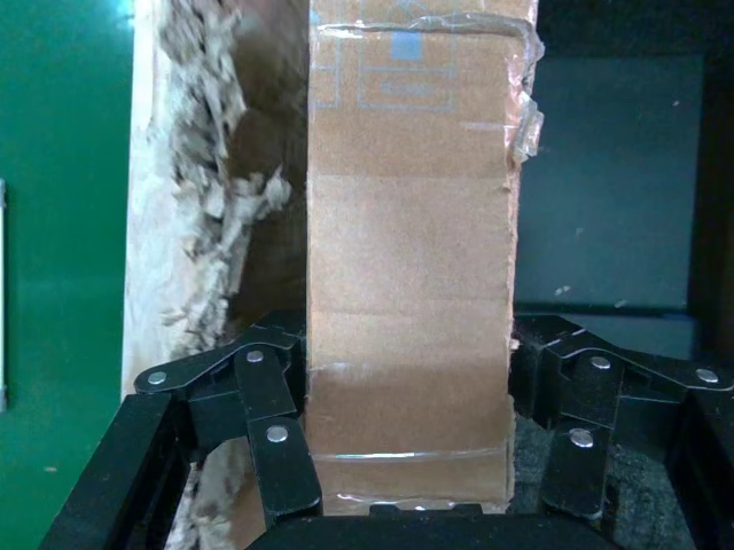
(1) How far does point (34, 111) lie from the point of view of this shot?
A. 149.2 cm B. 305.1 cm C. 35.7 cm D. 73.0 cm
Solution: C
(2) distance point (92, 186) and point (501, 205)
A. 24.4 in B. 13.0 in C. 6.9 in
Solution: B
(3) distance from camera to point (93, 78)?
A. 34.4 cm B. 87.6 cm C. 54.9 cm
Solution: A
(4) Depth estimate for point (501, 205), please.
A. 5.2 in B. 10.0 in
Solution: A
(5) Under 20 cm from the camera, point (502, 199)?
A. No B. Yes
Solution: B
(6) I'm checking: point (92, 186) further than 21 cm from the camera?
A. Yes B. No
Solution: A
